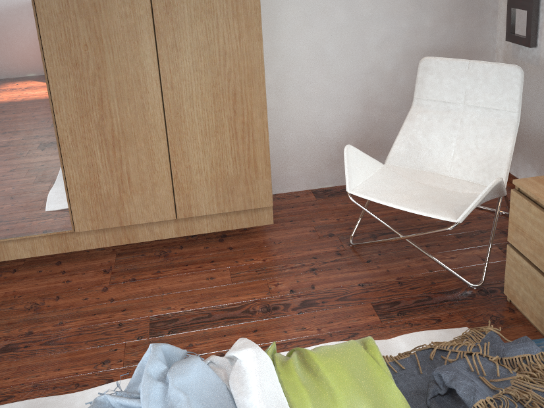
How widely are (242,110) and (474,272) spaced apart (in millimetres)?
1202

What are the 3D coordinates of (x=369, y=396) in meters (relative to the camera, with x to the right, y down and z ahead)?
(0.22, 0.44, 1.41)

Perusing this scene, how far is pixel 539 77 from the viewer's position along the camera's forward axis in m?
2.84

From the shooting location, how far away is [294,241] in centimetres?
283

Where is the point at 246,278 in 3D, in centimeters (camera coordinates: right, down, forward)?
(-11, 31, 258)

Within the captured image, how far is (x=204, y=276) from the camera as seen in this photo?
2.61 m

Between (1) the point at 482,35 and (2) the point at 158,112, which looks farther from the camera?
(1) the point at 482,35

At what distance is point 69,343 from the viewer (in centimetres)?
226

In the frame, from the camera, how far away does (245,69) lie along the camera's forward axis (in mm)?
2370

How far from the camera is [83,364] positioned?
2.16 meters

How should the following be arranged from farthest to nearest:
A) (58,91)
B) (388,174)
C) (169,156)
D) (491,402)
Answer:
(388,174) > (169,156) > (58,91) > (491,402)

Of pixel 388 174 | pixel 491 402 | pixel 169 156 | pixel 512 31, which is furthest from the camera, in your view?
pixel 512 31

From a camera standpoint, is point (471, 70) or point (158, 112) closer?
point (158, 112)

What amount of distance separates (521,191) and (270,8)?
152cm

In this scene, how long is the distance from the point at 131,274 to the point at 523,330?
5.31ft

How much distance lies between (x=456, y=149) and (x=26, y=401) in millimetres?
2023

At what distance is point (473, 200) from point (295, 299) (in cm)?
85

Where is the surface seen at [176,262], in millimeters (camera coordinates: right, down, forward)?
(-442, 262, 2727)

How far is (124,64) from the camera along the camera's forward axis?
228cm

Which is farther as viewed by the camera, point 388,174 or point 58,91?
point 388,174

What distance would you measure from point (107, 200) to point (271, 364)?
130cm

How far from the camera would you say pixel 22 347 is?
2257mm

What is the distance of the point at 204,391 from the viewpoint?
1489 millimetres
